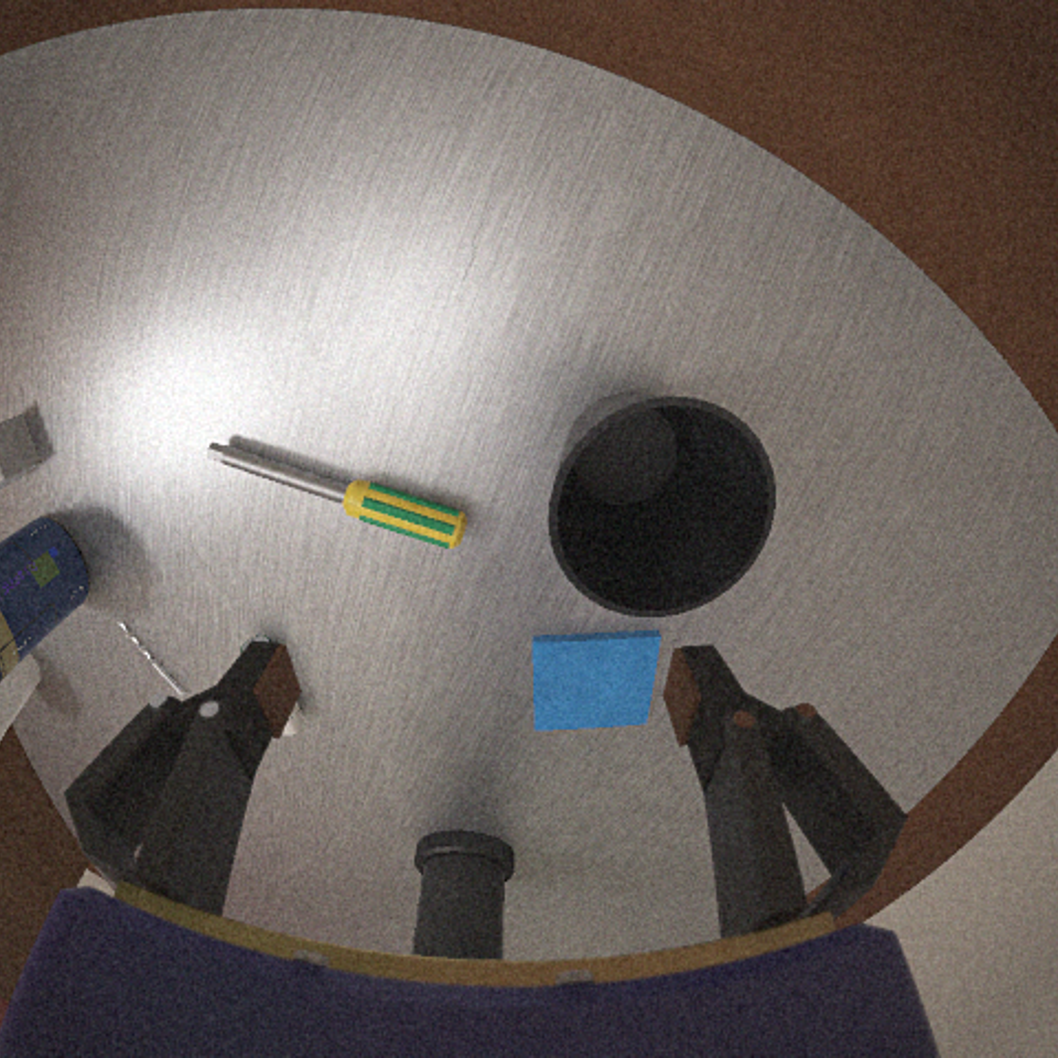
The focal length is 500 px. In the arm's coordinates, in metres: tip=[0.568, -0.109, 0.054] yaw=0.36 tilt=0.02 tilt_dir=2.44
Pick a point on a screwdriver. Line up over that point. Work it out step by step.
Screwdriver: at (358, 499)
Spot straight below the gripper: (498, 484)
Offset right in the image ≈ -0.065 m
Offset up in the image ≈ 0.000 m
Image right, in the arm's axes = (cos(yaw), sin(yaw)) = (cos(0.36), sin(0.36)) = (0.936, 0.352)
Image up, in the arm's axes = (-sin(yaw), cos(yaw)) = (-0.352, 0.936)
Move = offset right · image right + offset up · image up = -0.065 · (0.936, 0.352) + 0.000 · (-0.352, 0.936) = (-0.061, -0.023) m
Target = tip + move = (0.568, -0.109) + (-0.061, -0.023) = (0.507, -0.132) m
Distance to move = √((-0.061)² + (-0.023)²) = 0.065 m
Lined up to begin with (within 0.02 m)? 0.065 ≥ 0.02, so no
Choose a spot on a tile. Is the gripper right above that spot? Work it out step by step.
Tile: at (594, 679)
Spot straight below the gripper: (498, 484)
Offset right in the image ≈ 0.054 m
Offset up in the image ≈ -0.119 m
Image right, in the arm's axes = (cos(yaw), sin(yaw)) = (cos(0.36), sin(0.36)) = (0.936, 0.352)
Image up, in the arm's axes = (-sin(yaw), cos(yaw)) = (-0.352, 0.936)
Move = offset right · image right + offset up · image up = 0.054 · (0.936, 0.352) + (-0.119) · (-0.352, 0.936) = (0.092, -0.092) m
Target = tip + move = (0.568, -0.109) + (0.092, -0.092) = (0.660, -0.201) m
Distance to move = √(0.092² + (-0.092)²) = 0.130 m
Lined up (within 0.02 m)? 0.130 ≥ 0.02, so no
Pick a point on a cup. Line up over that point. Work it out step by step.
Cup: at (660, 503)
Spot straight below the gripper: (498, 484)
Offset right in the image ≈ 0.076 m
Offset up in the image ≈ -0.004 m
Image right, in the arm's axes = (cos(yaw), sin(yaw)) = (cos(0.36), sin(0.36)) = (0.936, 0.352)
Image up, in the arm's axes = (-sin(yaw), cos(yaw)) = (-0.352, 0.936)
Move = offset right · image right + offset up · image up = 0.076 · (0.936, 0.352) + (-0.004) · (-0.352, 0.936) = (0.073, 0.023) m
Target = tip + move = (0.568, -0.109) + (0.073, 0.023) = (0.641, -0.086) m
Distance to move = √(0.073² + 0.023²) = 0.077 m
Lined up to begin with (within 0.02 m)? 0.077 ≥ 0.02, so no
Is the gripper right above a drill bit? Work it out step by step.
Drill bit: at (164, 673)
Spot straight below the gripper: (498, 484)
Offset right in the image ≈ -0.254 m
Offset up in the image ≈ -0.141 m
Image right, in the arm's axes = (cos(yaw), sin(yaw)) = (cos(0.36), sin(0.36)) = (0.936, 0.352)
Image up, in the arm's axes = (-sin(yaw), cos(yaw)) = (-0.352, 0.936)
Move = offset right · image right + offset up · image up = -0.254 · (0.936, 0.352) + (-0.141) · (-0.352, 0.936) = (-0.188, -0.221) m
Target = tip + move = (0.568, -0.109) + (-0.188, -0.221) = (0.380, -0.330) m
Distance to move = √((-0.188)² + (-0.221)²) = 0.290 m
Lined up (within 0.02 m)? 0.290 ≥ 0.02, so no
